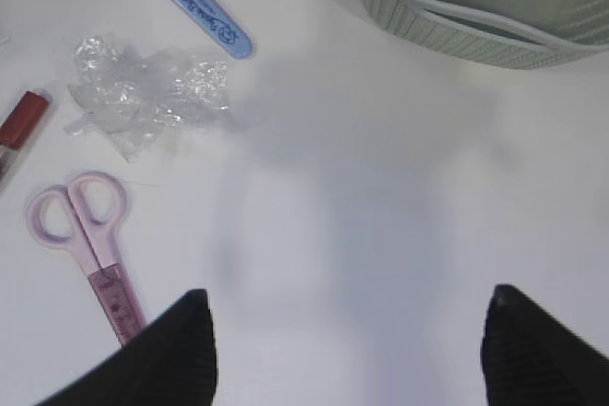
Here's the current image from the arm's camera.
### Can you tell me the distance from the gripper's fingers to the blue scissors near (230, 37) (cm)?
24.0 cm

